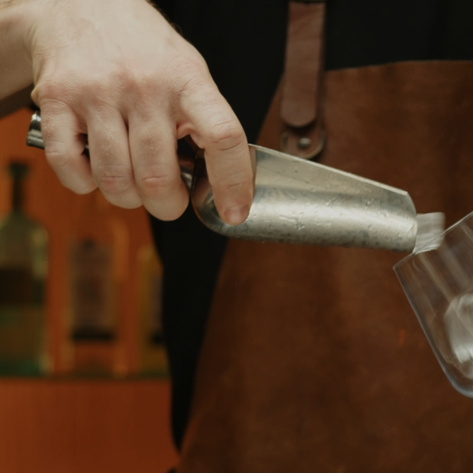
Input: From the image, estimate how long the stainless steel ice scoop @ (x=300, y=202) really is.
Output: 0.25m
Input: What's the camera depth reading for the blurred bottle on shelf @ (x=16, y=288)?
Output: 1.99m
